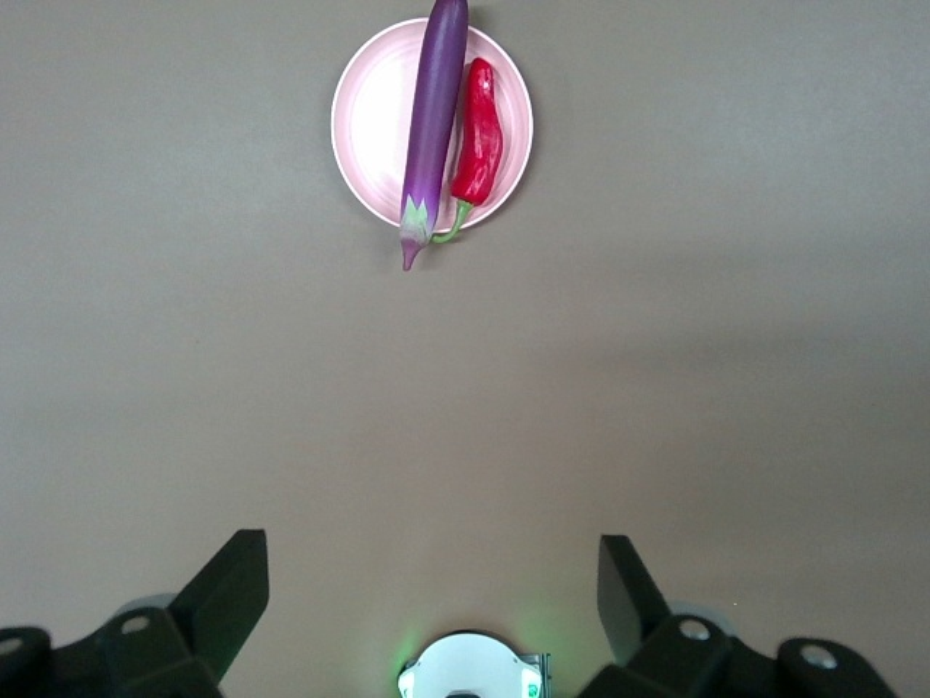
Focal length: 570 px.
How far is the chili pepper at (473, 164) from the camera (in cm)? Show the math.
True span ~ 14.3 cm
Endpoints: (460, 228), (493, 76)
Span in the image = sqrt((493 - 460)**2 + (228 - 76)**2) = 156 px
Distance = focal length * true span / span in the image = 570 * 14.3 / 156 = 52.2 cm
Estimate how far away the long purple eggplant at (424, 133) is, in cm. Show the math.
True span ~ 3.7 cm
Endpoints: (410, 131), (449, 137)
Span in the image = sqrt((449 - 410)**2 + (137 - 131)**2) = 39 px
Distance = focal length * true span / span in the image = 570 * 3.7 / 39 = 54.1 cm
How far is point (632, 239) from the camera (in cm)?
59.0
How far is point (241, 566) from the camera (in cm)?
13.5
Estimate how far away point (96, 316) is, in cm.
63.3
